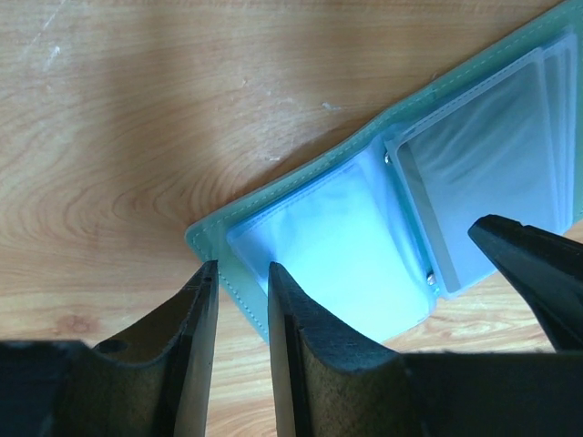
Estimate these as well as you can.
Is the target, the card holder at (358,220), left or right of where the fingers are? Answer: right
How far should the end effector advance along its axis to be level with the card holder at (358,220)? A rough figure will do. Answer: 14mm
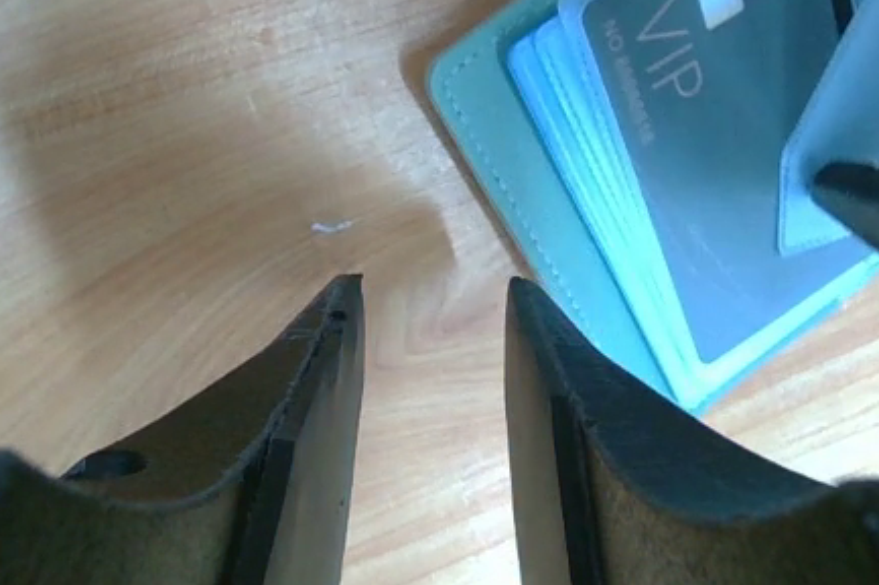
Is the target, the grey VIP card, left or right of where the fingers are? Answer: right
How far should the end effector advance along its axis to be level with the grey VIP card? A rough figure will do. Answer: 41mm
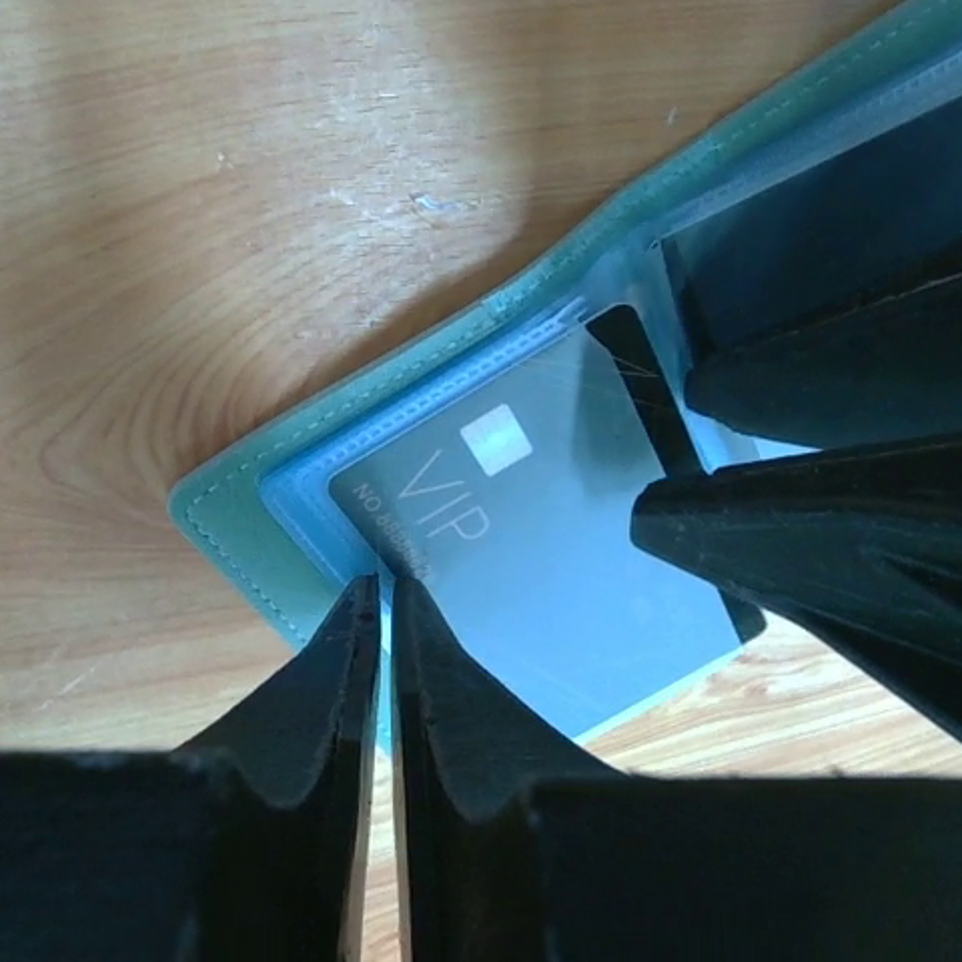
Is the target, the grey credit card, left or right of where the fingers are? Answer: right
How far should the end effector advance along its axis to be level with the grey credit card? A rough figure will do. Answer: 8mm
